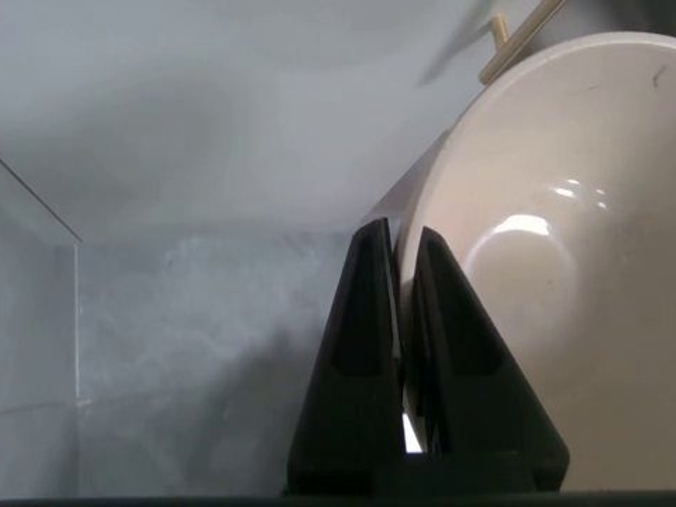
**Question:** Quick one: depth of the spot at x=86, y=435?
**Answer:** The depth is 688 millimeters.

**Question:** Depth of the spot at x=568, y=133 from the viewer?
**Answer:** That's 140 millimeters.

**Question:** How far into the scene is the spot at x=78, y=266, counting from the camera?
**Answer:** 726 millimeters from the camera.

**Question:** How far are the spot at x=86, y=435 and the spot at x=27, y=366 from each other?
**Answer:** It comes to 218 millimeters.

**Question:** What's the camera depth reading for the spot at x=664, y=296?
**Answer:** Maybe 153 millimeters.

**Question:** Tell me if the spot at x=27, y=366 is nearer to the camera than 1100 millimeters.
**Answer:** yes

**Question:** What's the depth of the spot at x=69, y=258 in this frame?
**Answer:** Looks like 695 millimeters.

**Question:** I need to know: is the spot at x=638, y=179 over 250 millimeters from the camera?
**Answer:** no

